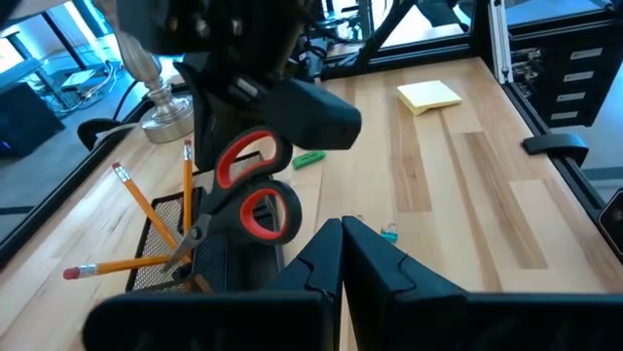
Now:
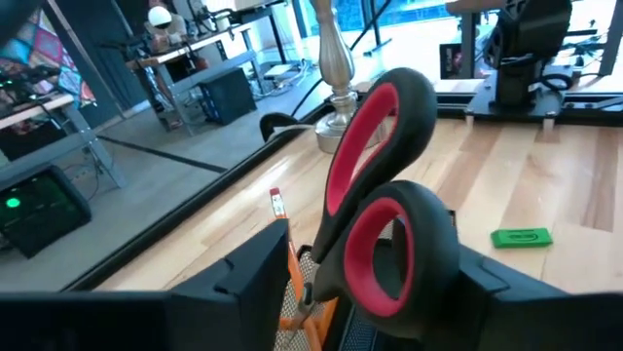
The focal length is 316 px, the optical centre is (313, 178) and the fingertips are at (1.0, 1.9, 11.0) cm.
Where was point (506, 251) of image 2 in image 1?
[301, 169]
